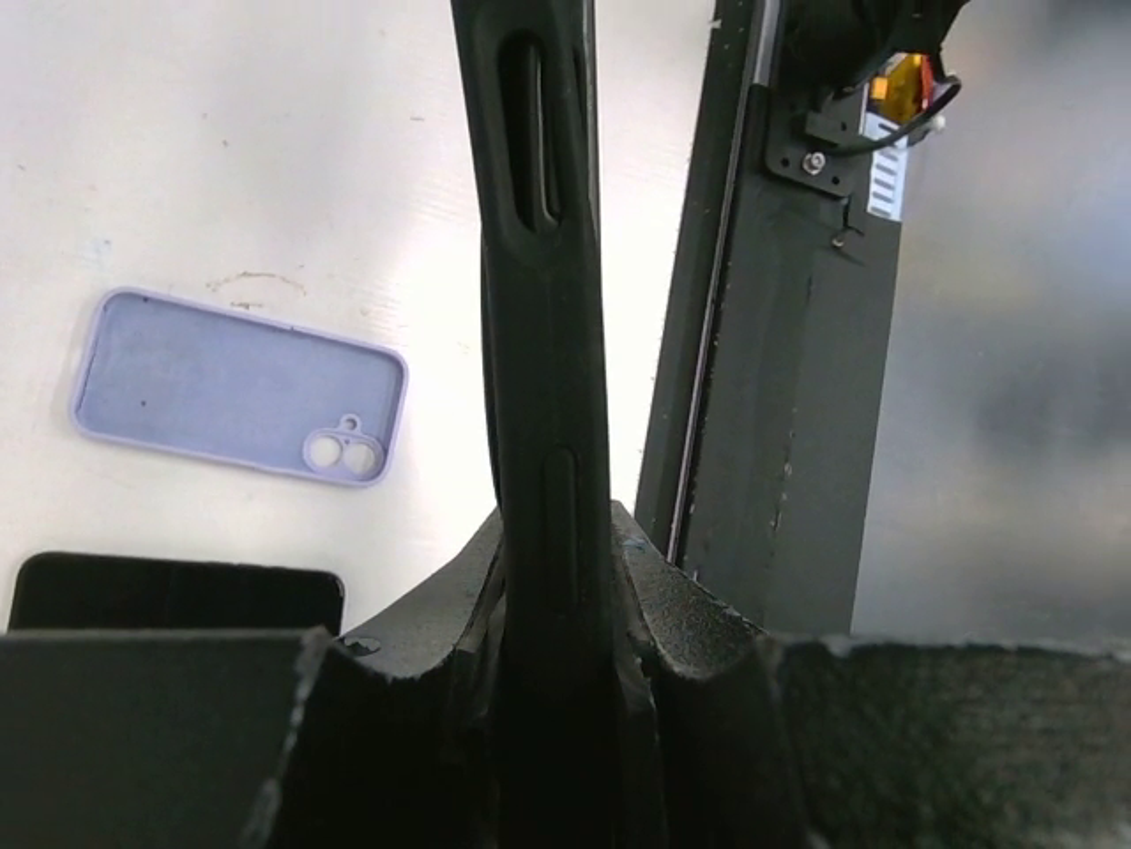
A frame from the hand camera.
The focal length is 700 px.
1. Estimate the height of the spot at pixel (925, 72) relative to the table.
3.0 centimeters
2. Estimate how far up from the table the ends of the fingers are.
23.8 centimeters
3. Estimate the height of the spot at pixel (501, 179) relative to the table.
31.4 centimeters
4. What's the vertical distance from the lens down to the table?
38.2 centimeters
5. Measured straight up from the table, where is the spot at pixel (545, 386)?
31.0 centimeters
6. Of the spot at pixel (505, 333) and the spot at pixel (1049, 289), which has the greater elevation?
the spot at pixel (505, 333)
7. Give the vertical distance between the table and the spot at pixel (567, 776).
30.3 centimeters
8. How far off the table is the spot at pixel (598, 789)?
30.4 centimeters
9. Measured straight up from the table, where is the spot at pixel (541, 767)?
30.2 centimeters
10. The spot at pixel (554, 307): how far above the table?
31.2 centimeters
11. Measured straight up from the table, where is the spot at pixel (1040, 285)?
0.0 centimeters
